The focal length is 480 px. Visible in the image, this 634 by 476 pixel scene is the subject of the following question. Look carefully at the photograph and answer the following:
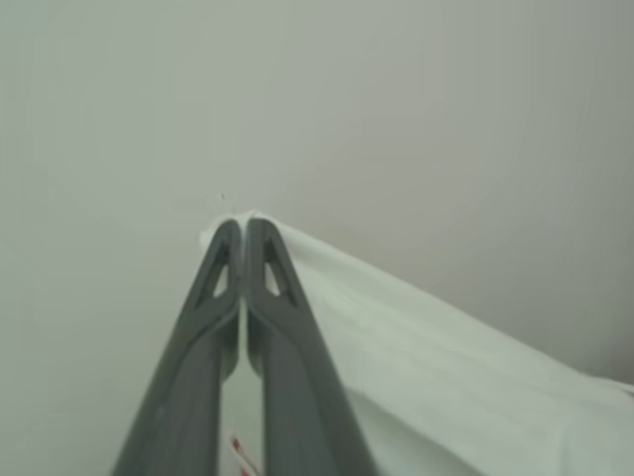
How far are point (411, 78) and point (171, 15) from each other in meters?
0.230

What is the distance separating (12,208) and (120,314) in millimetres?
135

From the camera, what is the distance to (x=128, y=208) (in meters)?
0.392

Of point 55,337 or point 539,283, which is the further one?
point 539,283

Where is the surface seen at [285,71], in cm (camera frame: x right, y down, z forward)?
(-2.8, -14.5, 41.0)

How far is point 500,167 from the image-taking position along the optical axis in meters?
0.548

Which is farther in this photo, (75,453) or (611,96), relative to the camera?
(611,96)

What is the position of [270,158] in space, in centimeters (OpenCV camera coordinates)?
(-4.3, -7.3, 43.3)

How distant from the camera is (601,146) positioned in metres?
0.601

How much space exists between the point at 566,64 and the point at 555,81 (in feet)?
0.070

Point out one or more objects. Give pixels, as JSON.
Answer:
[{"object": "garment", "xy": [490, 398]}]

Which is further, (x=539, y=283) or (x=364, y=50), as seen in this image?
(x=539, y=283)

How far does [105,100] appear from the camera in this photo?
1.167ft

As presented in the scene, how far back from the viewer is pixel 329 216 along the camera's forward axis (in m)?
0.480

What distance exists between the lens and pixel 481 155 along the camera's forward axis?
1.747 feet

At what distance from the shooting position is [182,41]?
1.203ft

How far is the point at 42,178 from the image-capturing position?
1.157ft

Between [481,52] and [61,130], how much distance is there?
399mm
